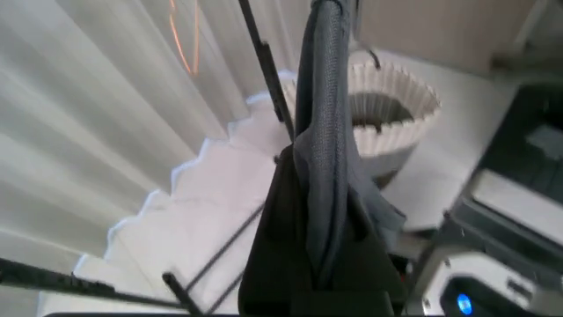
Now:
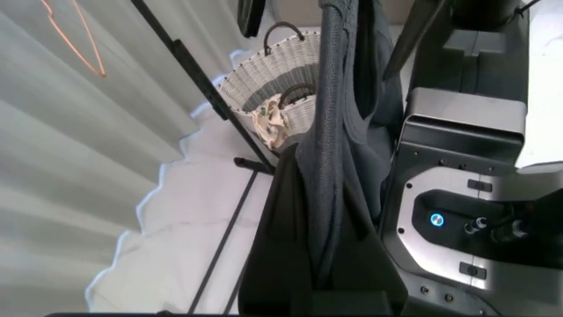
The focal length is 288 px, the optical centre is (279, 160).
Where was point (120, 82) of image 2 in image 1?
[195, 56]
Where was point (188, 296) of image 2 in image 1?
[195, 268]
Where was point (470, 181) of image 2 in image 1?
[510, 281]
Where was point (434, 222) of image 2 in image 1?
[461, 307]
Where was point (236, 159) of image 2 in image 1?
[275, 158]
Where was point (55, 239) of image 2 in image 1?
[100, 178]
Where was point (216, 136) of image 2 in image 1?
[264, 130]
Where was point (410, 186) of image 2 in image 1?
[448, 264]
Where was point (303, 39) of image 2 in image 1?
[378, 69]
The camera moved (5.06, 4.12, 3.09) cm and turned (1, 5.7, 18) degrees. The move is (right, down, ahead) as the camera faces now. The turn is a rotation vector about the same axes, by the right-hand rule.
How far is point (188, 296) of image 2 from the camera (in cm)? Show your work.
Match in image 1: (195, 268)
Lens distortion: small
Without the rotation = (195, 268) rotated by (-1, -5.7, -18) degrees = (203, 303)
Parallax in x = 203 - 188 = 15 px
Pixels from centre = 203 - 279 = -76 px
Depth = (focal length * move right - pixels from centre * move ahead) / parallax = (288 * 5.06 - (-76) * 3.09) / 15 = (1457.28 - (-234.84)) / 15 = 1692.12 / 15 = 112.8 cm
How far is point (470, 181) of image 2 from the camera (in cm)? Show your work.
Match in image 1: (510, 281)
Lens distortion: small
Without the rotation = (510, 281) rotated by (-1, -5.7, -18) degrees = (492, 210)
Parallax in y = 210 - 181 = 29 px
Pixels from centre = 210 - 160 = 50 px
Depth = (focal length * move down - pixels from centre * move ahead) / parallax = (288 * 4.12 - 50 * 3.09) / 29 = (1186.56 - 154.5) / 29 = 1032.06 / 29 = 35.6 cm
